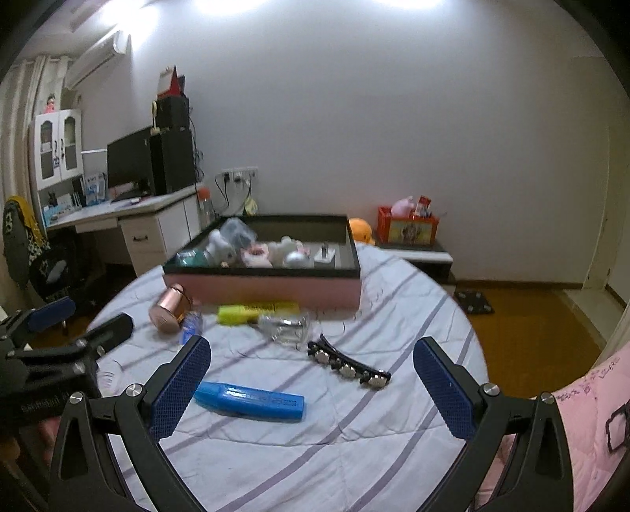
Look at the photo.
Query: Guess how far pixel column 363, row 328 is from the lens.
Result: 10.7 inches
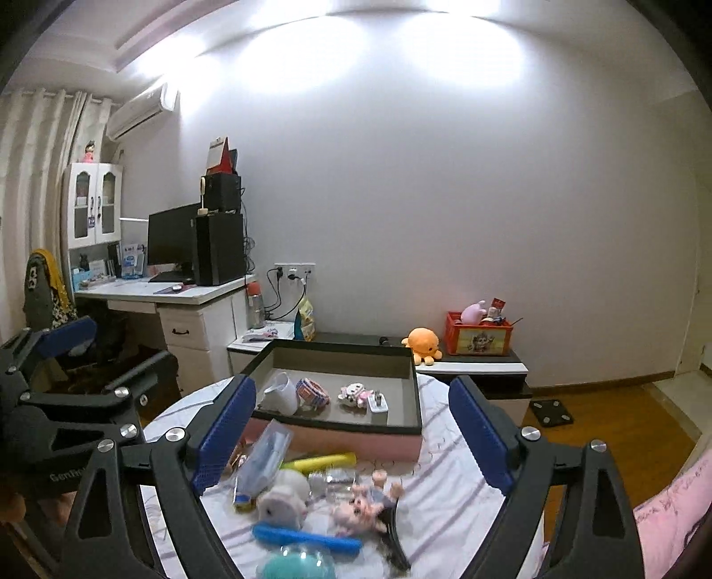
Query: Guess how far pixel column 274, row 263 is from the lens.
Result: 59.4 inches
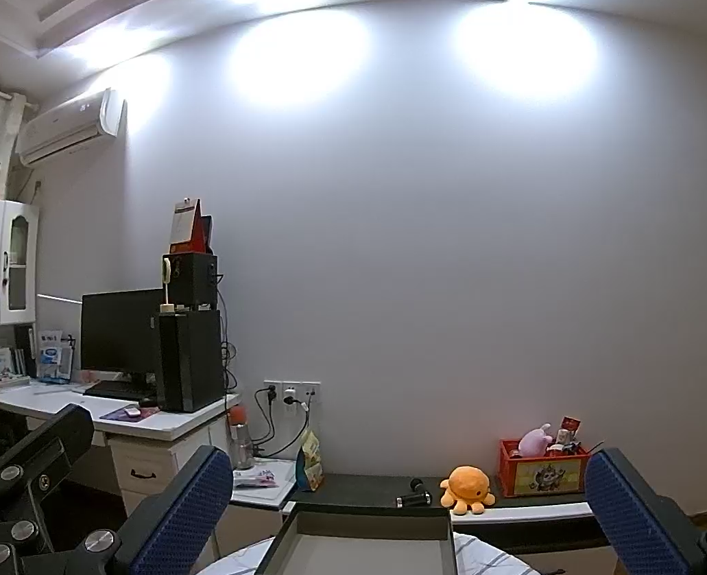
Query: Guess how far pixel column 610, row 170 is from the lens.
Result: 58.3 inches
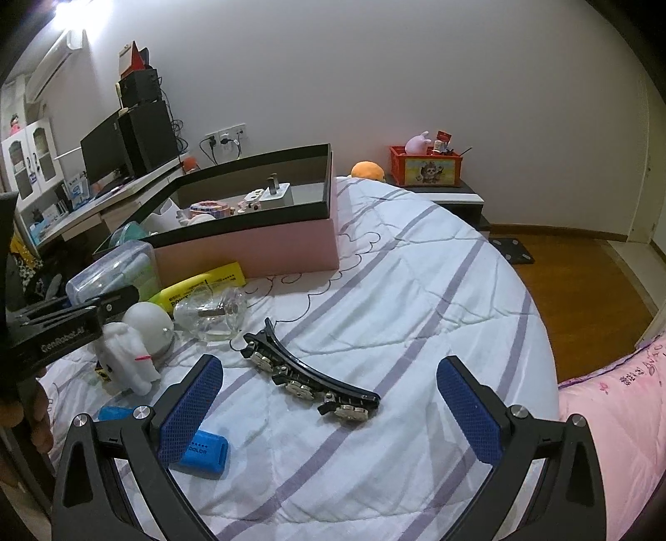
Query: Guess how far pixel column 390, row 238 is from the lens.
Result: 8.9 inches
